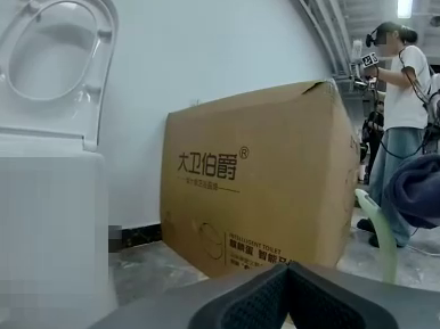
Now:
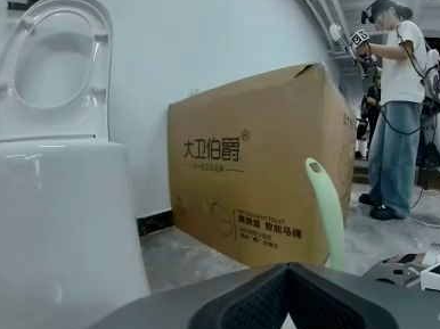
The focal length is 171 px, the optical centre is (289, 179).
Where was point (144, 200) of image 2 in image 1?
[131, 211]
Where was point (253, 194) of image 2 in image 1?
[248, 217]
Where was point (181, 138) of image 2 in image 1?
[177, 149]
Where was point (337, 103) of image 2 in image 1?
[345, 124]
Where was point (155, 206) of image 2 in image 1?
[143, 218]
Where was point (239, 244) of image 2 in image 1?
[228, 270]
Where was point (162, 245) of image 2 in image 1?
[146, 261]
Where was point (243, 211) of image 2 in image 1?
[235, 235]
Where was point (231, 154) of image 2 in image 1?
[227, 172]
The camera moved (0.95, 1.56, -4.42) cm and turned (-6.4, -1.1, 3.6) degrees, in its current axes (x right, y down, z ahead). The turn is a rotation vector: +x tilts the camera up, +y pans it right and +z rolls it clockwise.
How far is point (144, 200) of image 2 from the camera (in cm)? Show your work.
In image 1: (131, 211)
Lens distortion: too large to triangulate
Depth by eye ≈ 68.9 cm
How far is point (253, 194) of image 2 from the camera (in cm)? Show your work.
In image 1: (248, 217)
Lens distortion: small
With the camera's turn undone = (248, 217) rotated by (6.4, 1.1, -3.6) degrees = (254, 200)
Disparity in y = 200 - 194 = 6 px, too small to triangulate
Depth by eye ≈ 51.5 cm
